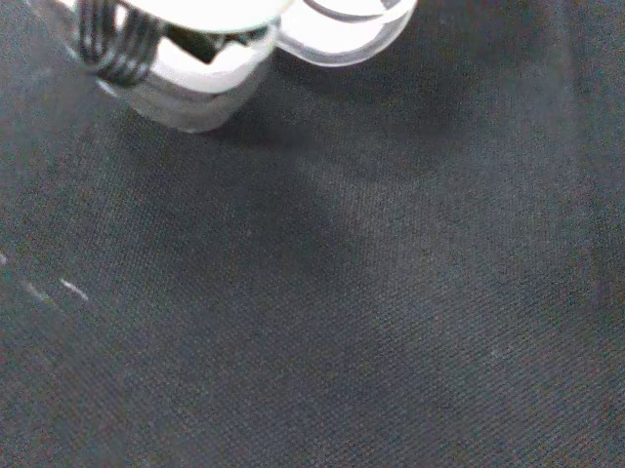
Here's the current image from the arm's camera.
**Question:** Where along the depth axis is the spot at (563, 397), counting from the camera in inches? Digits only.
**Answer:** 4.2

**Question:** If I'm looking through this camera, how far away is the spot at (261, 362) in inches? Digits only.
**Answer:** 4.1

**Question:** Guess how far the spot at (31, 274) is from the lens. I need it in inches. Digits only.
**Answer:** 4.2

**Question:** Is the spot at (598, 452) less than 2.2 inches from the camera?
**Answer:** No

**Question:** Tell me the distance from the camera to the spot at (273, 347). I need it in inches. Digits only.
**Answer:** 4.2

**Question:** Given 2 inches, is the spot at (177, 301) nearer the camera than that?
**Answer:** No

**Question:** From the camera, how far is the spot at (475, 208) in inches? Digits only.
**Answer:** 4.9

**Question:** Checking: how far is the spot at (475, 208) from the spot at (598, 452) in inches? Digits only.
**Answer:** 2.0

